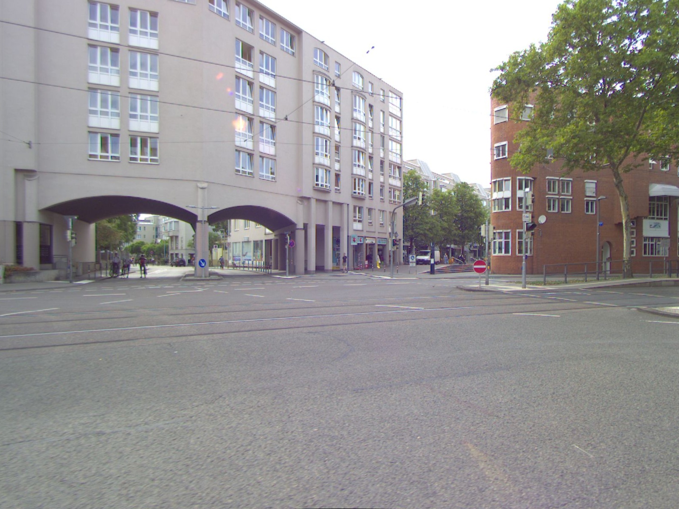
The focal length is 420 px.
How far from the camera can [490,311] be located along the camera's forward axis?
10.6m

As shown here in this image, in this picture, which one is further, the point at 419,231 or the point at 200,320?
the point at 419,231

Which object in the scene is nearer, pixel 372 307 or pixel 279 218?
pixel 372 307

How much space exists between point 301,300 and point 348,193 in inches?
1178

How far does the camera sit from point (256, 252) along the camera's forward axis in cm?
5314

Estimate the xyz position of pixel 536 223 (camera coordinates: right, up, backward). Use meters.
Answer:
(19.24, 2.88, -40.50)

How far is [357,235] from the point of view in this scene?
144 ft

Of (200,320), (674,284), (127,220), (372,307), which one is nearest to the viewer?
(200,320)

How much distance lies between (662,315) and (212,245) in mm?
57216

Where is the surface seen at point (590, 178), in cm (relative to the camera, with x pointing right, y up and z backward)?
(2582, 748, -4267)

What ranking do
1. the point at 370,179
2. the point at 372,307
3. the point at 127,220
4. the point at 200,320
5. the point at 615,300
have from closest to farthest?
the point at 200,320, the point at 372,307, the point at 615,300, the point at 370,179, the point at 127,220

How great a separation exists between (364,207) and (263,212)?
11036 mm

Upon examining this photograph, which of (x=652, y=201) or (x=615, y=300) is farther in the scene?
(x=652, y=201)

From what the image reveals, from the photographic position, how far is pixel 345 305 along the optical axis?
471 inches

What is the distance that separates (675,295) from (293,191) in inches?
1098

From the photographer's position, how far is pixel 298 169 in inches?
1444

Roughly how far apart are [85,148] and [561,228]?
41.4 m

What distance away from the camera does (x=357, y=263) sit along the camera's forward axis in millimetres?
43641

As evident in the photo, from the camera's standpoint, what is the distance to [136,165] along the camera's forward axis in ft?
91.7

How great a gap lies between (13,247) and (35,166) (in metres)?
4.93

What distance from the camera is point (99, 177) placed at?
27.3 meters

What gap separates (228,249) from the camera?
200 feet

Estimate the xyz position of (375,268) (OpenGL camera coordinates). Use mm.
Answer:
(3418, -1321, -39831)
